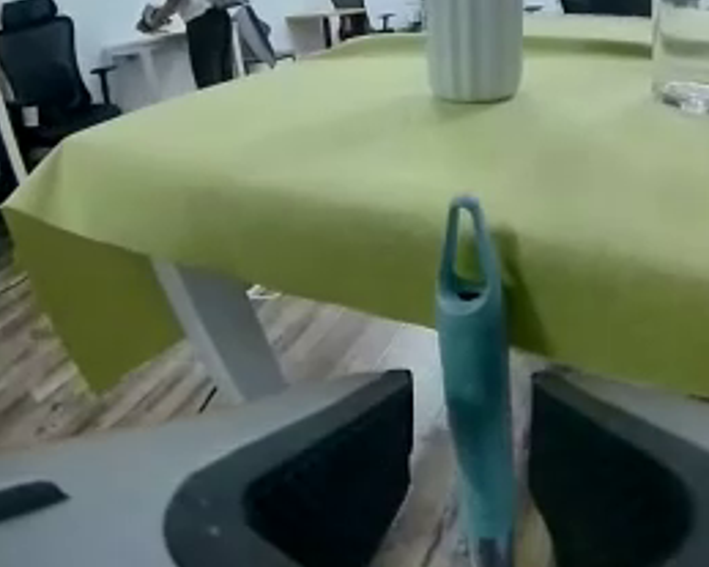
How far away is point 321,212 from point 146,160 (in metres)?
0.13

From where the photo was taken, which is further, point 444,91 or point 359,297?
point 444,91

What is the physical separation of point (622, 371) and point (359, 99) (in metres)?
0.22

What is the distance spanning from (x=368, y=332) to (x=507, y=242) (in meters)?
1.08

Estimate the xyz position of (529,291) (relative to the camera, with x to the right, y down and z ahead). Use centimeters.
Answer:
(4.8, 0.4, 10.9)

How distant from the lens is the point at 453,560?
686mm

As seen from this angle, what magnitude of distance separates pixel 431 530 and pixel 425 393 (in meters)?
0.32

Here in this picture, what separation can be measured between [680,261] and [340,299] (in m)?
0.11

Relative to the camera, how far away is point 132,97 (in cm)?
274.0

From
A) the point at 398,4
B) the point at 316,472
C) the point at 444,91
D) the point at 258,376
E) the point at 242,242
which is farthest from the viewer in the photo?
the point at 398,4

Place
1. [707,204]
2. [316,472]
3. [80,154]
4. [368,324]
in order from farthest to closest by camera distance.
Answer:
[368,324] → [80,154] → [707,204] → [316,472]

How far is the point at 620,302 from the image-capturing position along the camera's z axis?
9.5 centimetres

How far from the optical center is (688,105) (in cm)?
16.5

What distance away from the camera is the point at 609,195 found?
0.382 ft

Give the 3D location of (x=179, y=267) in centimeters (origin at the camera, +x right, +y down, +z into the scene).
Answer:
(-13.4, -0.9, 32.4)

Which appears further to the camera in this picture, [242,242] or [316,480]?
[242,242]

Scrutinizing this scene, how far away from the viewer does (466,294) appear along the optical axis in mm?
117

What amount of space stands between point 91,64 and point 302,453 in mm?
3373

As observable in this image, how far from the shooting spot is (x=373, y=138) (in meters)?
0.19

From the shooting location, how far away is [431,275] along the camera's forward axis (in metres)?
0.13

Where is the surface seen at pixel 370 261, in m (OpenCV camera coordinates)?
(0.005, -0.007, 0.143)

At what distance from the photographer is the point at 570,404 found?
0.08 m

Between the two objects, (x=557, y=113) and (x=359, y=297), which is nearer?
(x=359, y=297)
